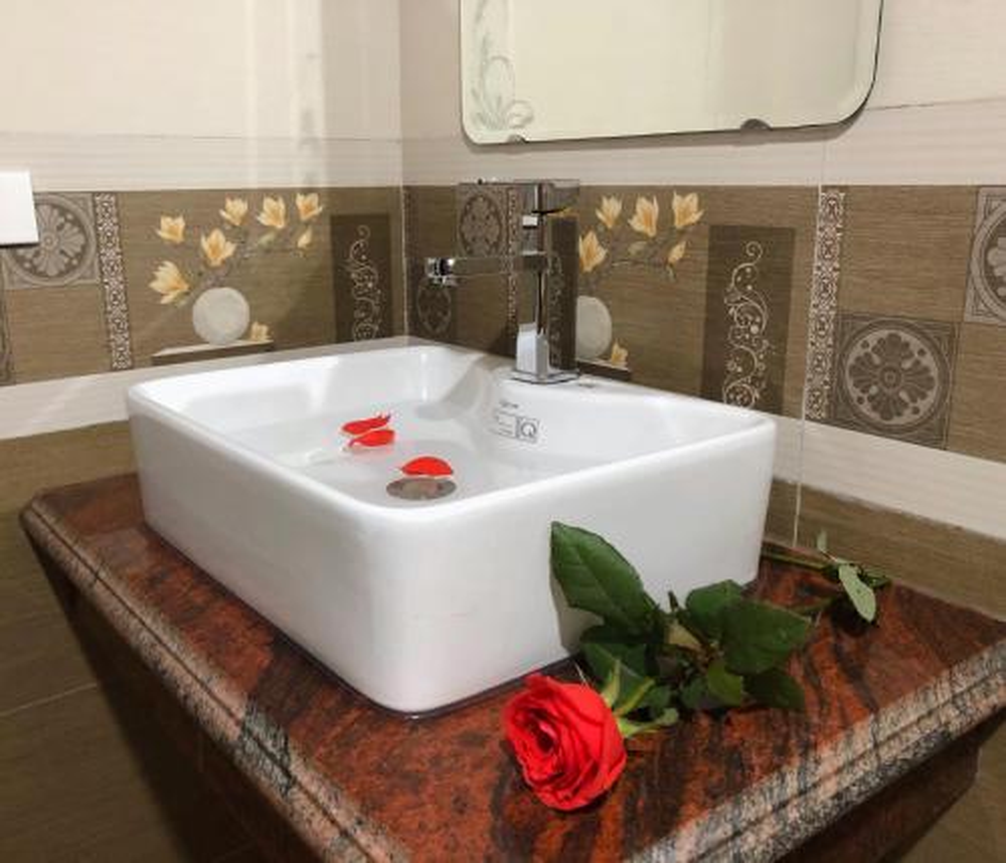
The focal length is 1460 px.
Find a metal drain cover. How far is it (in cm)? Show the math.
Position in the image: (421, 487)
Edges: (389, 489), (455, 487)
Apparent size = √((455 − 389)² + (489 − 487)²) = 66 px
Real size ≈ 6.3 cm
Depth = focal length × real size / apparent size = 1460 × 6.3 / 66 = 139.4 cm
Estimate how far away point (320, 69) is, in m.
1.66
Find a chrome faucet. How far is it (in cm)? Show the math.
Position in the image: (526, 264)
Edges: (522, 182), (532, 383)
Apparent size = √((532 − 522)² + (383 − 182)²) = 201 px
Real size ≈ 19.8 cm
Depth = focal length × real size / apparent size = 1460 × 19.8 / 201 = 143.8 cm
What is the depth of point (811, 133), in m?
1.29
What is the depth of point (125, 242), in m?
1.54
